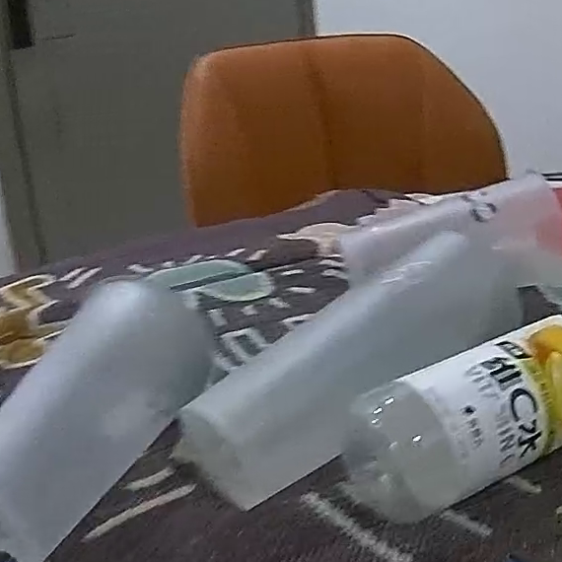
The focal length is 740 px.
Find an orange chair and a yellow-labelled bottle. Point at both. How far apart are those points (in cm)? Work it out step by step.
Orange chair: at (337, 129), depth ~ 95.4 cm
Yellow-labelled bottle: at (485, 431), depth ~ 29.8 cm
Difference across the image ~ 36.6 cm
Depth difference = 95.4 - 29.8 = 65.6 cm
Total distance = sqrt(difference across the image**2 + depth difference**2) = sqrt(36.6**2 + 65.6**2) = 75.1 cm
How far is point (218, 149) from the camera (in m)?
0.845
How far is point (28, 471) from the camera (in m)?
0.300
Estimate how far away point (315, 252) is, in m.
0.579
